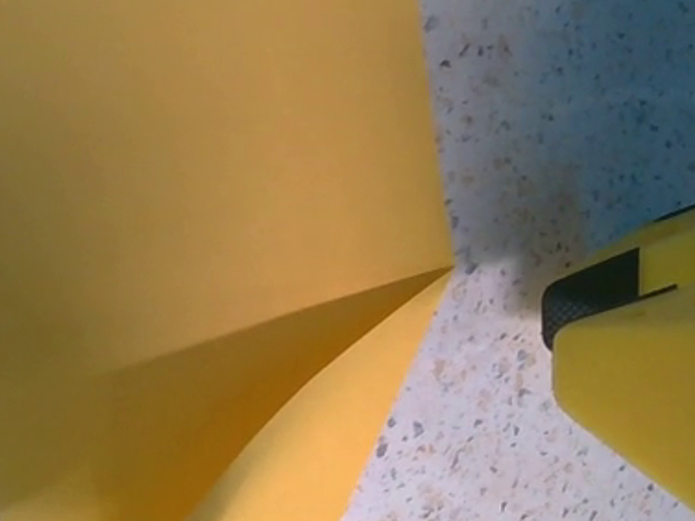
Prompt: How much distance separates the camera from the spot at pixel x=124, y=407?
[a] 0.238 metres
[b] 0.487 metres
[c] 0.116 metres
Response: c

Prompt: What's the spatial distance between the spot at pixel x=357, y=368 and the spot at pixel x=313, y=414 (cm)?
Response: 1.3 centimetres

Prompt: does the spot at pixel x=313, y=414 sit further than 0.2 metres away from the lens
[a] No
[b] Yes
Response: a

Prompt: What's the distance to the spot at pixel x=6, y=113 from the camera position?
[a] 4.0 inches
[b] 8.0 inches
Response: a

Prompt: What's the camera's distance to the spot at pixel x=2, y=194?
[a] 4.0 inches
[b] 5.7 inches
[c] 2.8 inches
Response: a

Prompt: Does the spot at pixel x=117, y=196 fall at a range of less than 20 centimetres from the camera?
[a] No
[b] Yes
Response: b

